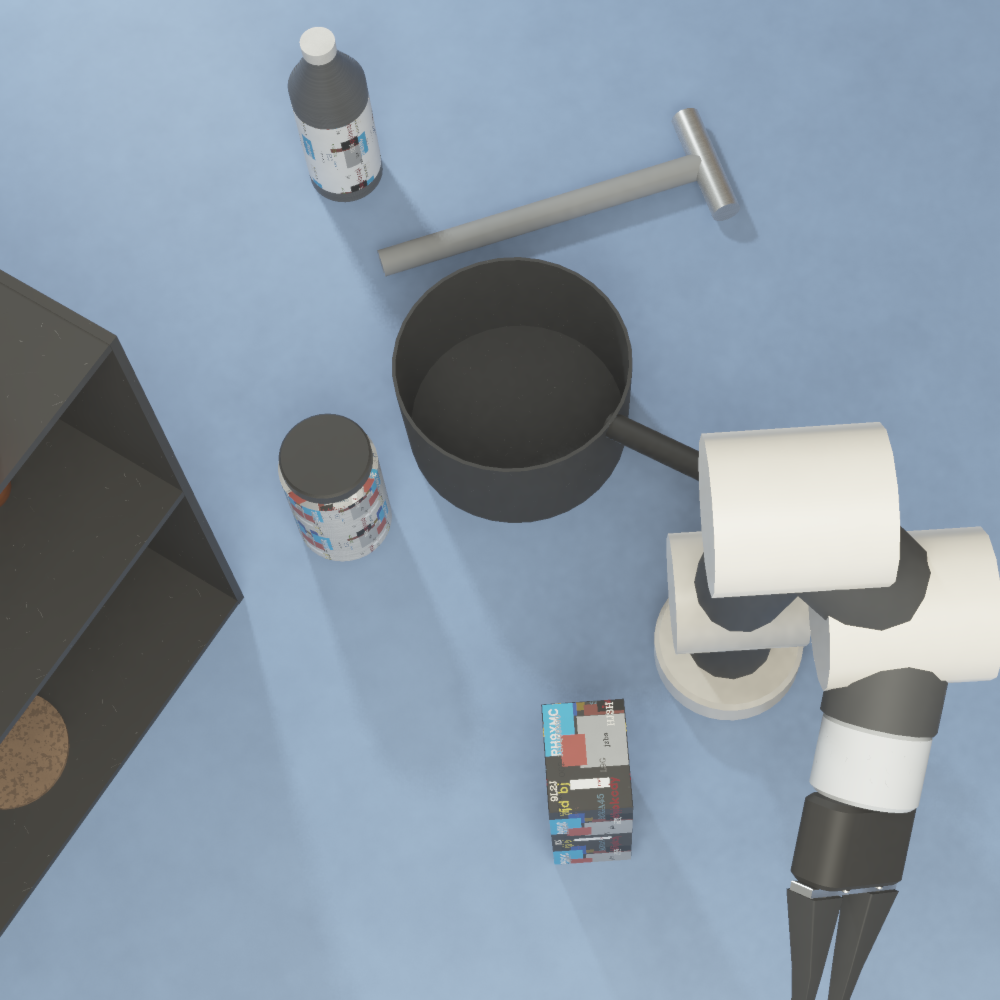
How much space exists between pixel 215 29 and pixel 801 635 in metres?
0.874

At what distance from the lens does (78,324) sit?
125.1 cm

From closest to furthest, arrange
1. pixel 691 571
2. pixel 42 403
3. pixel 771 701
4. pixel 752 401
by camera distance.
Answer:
1. pixel 42 403
2. pixel 691 571
3. pixel 771 701
4. pixel 752 401

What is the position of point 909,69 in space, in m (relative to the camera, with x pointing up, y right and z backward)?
(0.407, 0.387, -1.859)

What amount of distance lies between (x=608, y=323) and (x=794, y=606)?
0.338 meters

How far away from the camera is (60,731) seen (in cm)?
163.0

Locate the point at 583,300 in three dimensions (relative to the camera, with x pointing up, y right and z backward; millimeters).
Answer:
(171, 72, -1685)

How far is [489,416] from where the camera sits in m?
1.733

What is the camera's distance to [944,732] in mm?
1603

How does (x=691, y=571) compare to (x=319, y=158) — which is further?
(x=319, y=158)

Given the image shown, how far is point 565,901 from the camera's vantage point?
1.564 meters

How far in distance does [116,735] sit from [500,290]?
0.501 metres

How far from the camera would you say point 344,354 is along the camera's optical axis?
176.9cm

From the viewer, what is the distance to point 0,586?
4.710 feet

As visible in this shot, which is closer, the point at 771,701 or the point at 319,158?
the point at 771,701

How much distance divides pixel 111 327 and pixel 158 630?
11.96 inches

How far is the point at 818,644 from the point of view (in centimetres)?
119.3
